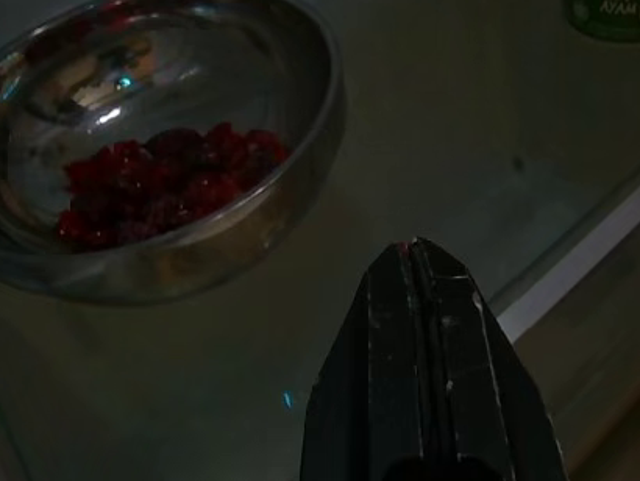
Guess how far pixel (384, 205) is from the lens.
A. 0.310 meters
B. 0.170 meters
A
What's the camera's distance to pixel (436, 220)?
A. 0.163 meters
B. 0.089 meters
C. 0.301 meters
C
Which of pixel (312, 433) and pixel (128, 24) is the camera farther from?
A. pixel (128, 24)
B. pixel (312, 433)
A
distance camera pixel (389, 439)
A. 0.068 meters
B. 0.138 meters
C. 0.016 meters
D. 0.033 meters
A
